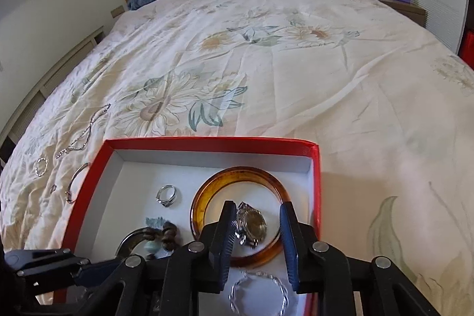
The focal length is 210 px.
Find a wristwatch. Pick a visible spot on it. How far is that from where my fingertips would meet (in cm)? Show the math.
Where the fingertips would meet: pixel (259, 211), depth: about 12.9 cm
Wristwatch: pixel (253, 223), depth: about 13.5 cm
Forward = object depth - fingertip depth = 13.5 - 12.9 = 0.6 cm
Right of the fingertips: about -0.4 cm
Down from the fingertips: about 1.0 cm
Total distance = sqrt(forward^2 + right^2 + down^2) = sqrt(0.6^2 + (-0.4)^2 + 1.0^2) = 1.2 cm
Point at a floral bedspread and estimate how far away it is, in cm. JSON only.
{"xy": [303, 76], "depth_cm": 23.0}
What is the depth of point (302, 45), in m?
0.289
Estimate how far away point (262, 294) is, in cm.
11.6
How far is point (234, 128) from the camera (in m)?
0.195
